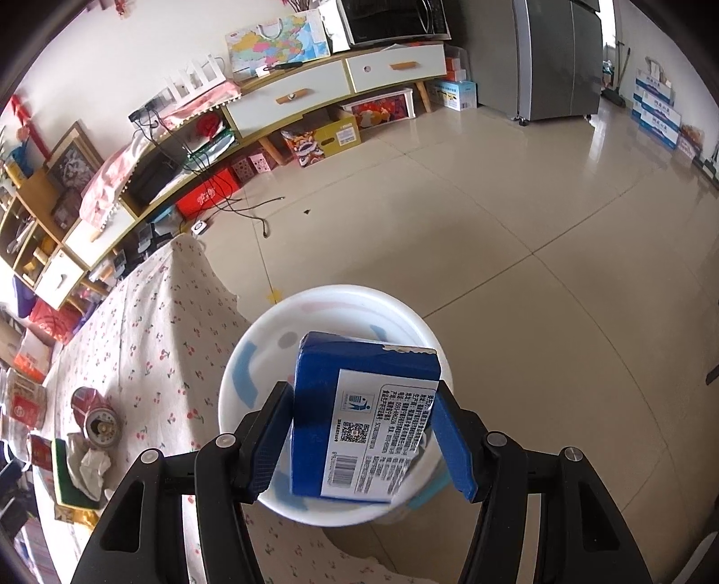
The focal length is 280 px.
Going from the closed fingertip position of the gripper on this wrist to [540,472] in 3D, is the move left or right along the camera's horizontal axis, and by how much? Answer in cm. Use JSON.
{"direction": "right", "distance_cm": 5.3}

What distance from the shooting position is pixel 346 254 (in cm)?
67.1

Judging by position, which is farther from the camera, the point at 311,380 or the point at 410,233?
the point at 410,233

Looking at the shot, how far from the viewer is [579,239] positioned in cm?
54.5

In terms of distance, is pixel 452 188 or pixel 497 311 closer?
pixel 497 311

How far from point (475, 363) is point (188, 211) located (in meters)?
1.200

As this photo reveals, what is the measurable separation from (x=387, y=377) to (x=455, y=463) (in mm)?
42

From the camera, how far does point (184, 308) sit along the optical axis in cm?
28.5

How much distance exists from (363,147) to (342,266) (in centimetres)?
62.2

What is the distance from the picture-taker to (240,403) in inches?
8.56

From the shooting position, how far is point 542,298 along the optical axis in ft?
1.645

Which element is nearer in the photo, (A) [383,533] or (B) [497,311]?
(A) [383,533]

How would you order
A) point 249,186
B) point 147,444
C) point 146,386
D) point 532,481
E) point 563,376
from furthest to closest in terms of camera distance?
point 249,186 → point 563,376 → point 146,386 → point 147,444 → point 532,481

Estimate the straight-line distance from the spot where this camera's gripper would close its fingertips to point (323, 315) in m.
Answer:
0.134

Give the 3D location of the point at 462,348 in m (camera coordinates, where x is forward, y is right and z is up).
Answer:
(0.494, 0.189, -0.061)

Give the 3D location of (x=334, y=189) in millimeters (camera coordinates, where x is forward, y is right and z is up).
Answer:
(832, -89, 411)

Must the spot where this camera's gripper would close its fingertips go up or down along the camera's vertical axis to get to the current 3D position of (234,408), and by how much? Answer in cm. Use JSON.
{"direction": "down", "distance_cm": 4.2}

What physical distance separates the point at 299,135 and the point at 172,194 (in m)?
0.583

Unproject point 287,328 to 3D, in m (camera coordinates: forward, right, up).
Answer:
(0.252, -0.069, -0.011)

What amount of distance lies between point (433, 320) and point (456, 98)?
1.199 metres

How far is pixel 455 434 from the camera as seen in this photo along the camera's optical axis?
0.081 m

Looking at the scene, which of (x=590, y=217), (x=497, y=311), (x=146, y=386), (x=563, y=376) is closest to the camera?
(x=146, y=386)

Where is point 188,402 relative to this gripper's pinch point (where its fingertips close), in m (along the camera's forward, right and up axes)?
(0.075, -0.155, -0.040)

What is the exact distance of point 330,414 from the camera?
0.107 m

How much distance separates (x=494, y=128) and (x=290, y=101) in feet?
2.779

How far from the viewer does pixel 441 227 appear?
65.2 cm

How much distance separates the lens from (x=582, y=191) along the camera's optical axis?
0.624 m
